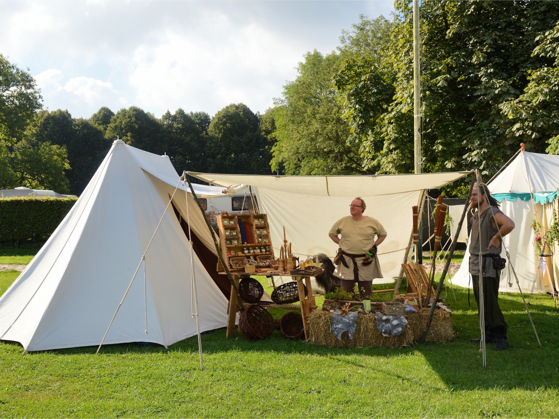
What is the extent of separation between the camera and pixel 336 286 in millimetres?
6871

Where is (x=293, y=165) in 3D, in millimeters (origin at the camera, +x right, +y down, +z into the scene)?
(717, -2209, 22406)

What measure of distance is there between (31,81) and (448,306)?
77.0ft

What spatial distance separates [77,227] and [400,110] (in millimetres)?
8435

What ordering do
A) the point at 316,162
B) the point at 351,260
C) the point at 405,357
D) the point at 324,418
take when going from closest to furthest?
1. the point at 324,418
2. the point at 405,357
3. the point at 351,260
4. the point at 316,162

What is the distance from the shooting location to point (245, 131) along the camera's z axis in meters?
33.6

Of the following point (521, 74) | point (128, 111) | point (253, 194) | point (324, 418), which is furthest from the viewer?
point (128, 111)

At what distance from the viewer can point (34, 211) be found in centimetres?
1371

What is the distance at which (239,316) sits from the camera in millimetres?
4802

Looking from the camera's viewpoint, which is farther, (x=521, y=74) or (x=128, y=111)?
(x=128, y=111)

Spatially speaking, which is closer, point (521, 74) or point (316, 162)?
point (521, 74)

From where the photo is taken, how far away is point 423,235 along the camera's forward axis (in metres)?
13.0

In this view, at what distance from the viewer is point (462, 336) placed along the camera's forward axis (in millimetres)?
4665

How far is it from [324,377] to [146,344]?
186cm

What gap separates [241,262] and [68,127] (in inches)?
1352

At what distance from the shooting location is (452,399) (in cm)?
311

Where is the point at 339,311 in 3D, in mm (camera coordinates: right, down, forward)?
(609, 1033, 4573)

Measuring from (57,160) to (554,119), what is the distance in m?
24.7

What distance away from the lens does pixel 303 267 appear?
475 centimetres

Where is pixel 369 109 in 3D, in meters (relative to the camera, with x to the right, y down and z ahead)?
(2.43, -2.71, 12.15)

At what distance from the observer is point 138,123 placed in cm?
3246

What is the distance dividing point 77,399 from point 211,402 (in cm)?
96

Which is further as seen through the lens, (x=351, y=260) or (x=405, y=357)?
(x=351, y=260)
